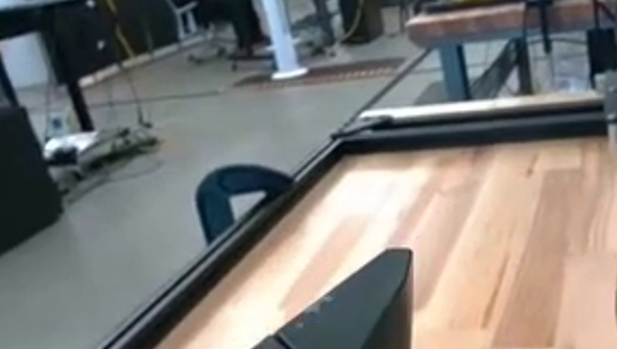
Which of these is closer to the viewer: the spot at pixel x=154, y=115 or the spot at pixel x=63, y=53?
It's the spot at pixel x=63, y=53.
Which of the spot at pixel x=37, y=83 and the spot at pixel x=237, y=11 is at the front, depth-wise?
Going with the spot at pixel x=37, y=83.
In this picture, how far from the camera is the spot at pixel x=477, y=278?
Around 1.6 ft.
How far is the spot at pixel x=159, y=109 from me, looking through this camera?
Somewhere near 17.9 ft.
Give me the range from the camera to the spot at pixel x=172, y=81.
The camera is 19.7 ft from the spot at pixel x=172, y=81.
